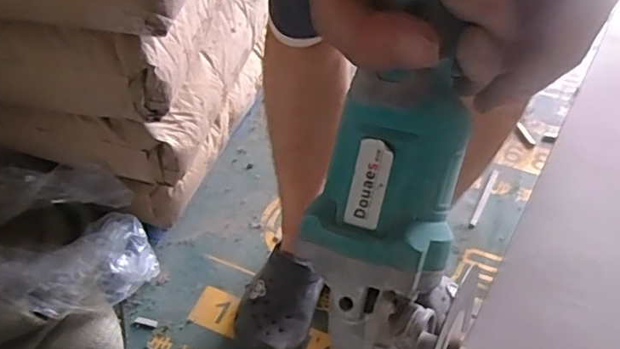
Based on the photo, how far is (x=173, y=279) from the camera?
2.909 ft

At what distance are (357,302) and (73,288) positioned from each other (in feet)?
1.961

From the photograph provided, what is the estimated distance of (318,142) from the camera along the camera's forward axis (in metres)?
0.689

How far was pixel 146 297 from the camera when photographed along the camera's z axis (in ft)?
2.829

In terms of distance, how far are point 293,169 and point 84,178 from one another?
1.039 ft

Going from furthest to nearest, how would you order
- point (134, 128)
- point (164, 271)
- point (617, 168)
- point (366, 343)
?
point (164, 271), point (134, 128), point (617, 168), point (366, 343)

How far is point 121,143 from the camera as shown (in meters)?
0.788

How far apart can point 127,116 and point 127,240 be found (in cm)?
18.0

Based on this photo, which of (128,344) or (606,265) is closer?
(606,265)

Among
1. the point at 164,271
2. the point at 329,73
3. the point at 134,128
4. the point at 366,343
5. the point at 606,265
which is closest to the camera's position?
the point at 366,343

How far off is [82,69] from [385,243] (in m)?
0.570

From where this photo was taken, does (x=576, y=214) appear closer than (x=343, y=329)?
No

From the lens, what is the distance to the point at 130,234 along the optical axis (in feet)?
2.638

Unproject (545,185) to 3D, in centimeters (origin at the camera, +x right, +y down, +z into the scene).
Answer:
(16.1, 0.9, 41.3)

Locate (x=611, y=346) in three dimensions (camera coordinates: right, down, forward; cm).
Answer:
(16.6, 9.7, 32.4)

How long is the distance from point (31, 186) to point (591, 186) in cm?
72.6

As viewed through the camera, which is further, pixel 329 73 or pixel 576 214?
pixel 329 73

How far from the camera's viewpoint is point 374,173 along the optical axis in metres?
0.272

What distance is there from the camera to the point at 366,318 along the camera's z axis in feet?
0.903

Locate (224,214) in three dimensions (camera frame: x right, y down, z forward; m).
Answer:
(-0.148, 0.070, 0.965)

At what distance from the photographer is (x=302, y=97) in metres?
0.656

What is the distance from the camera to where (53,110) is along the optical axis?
76.2cm

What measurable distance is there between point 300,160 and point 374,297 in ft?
1.443
